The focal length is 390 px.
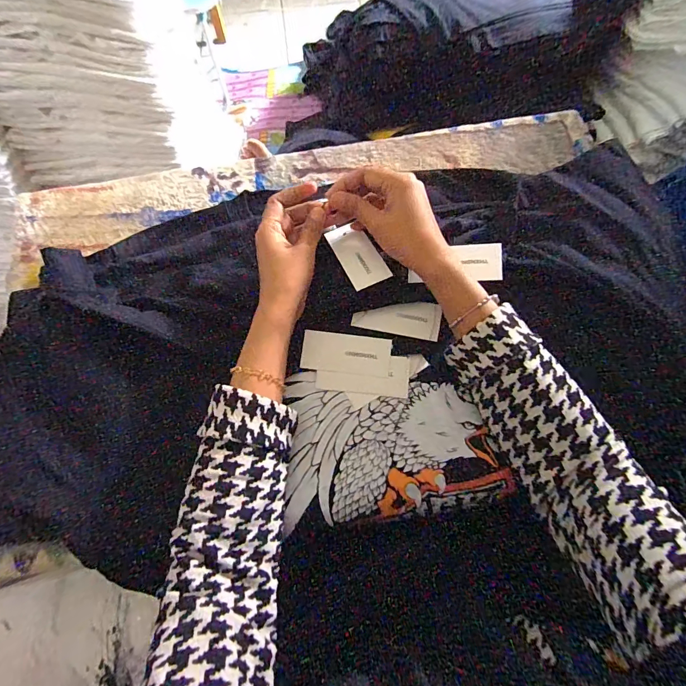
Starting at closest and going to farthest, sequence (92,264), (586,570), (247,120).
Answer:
1. (586,570)
2. (92,264)
3. (247,120)

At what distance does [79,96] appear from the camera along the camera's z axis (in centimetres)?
62.0

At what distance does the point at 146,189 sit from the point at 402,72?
676 mm

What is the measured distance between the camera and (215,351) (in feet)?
1.404

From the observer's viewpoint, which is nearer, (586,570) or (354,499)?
(586,570)

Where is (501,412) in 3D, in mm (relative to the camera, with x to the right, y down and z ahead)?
(139, 61, 339)

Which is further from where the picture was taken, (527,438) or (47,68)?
(47,68)

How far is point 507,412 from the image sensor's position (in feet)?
1.096

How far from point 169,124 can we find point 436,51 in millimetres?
577

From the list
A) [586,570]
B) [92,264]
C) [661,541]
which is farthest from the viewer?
[92,264]

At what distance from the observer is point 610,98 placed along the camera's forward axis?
3.092 ft

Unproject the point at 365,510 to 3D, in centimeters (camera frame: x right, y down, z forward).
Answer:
(2.0, 15.5, 35.7)

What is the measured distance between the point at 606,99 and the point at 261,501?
120.4 centimetres

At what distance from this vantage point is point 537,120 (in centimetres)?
51.0

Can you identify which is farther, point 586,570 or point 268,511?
point 268,511

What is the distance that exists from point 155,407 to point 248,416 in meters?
0.144

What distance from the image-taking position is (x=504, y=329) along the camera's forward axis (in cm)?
32.3

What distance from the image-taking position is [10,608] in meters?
0.540

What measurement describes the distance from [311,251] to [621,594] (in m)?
0.347

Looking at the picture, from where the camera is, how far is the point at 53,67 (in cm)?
58.3

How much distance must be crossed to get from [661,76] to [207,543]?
118.8 cm

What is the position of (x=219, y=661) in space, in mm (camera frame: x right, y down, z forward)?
(-77, 198, 240)

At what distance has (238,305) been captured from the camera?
1.455 feet
